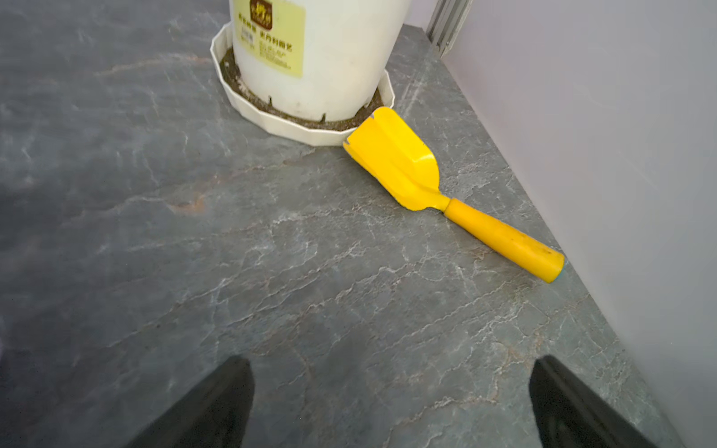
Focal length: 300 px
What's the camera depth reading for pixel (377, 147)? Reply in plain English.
25.4 cm or so.
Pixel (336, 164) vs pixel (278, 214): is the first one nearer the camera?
No.
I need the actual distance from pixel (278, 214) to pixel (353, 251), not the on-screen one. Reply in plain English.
That's roughly 5.7 cm.
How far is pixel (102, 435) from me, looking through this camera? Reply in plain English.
Roughly 14.2 cm.
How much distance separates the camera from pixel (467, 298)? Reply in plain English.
Estimated at 22.3 cm.
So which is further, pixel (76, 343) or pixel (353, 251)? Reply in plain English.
That would be pixel (353, 251).
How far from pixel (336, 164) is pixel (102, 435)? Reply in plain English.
Just about 19.2 cm.
